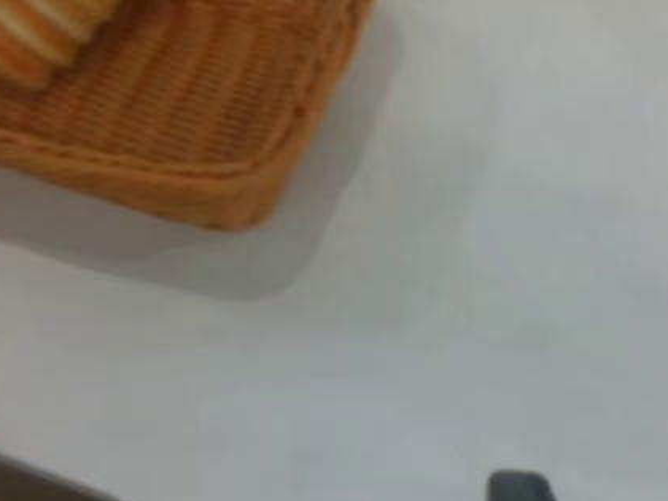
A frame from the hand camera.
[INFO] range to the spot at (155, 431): 430mm
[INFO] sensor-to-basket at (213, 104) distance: 505mm
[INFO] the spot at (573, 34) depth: 543mm
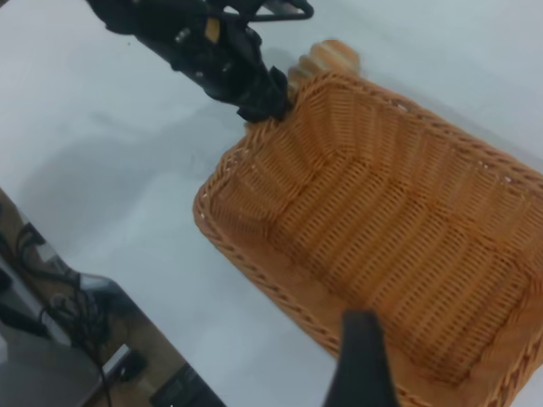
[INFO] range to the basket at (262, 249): 504mm
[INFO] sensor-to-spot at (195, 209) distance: 475mm
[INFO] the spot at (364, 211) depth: 535mm
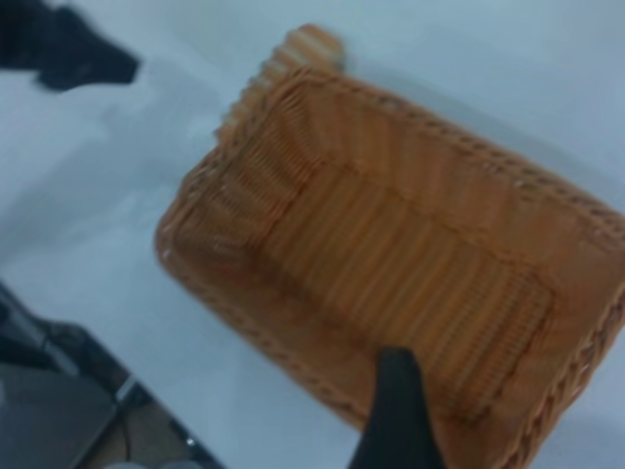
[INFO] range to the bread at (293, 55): 523mm
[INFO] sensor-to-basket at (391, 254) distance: 472mm
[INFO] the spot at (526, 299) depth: 438mm
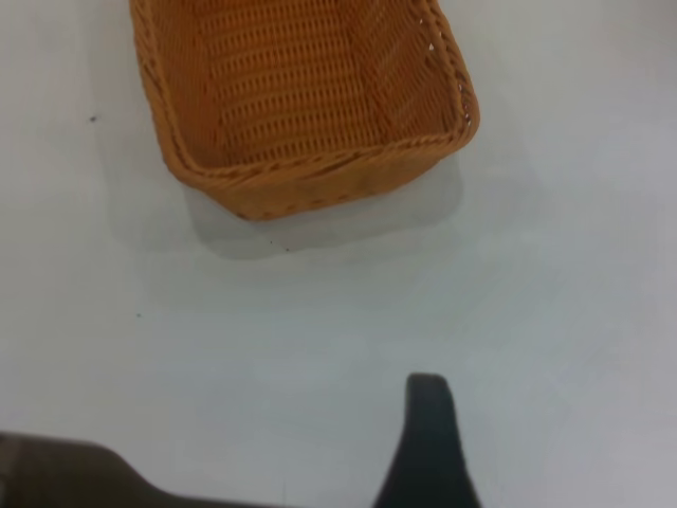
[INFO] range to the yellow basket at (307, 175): 373mm
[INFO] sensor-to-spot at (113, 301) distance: 436mm
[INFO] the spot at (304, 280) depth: 448mm
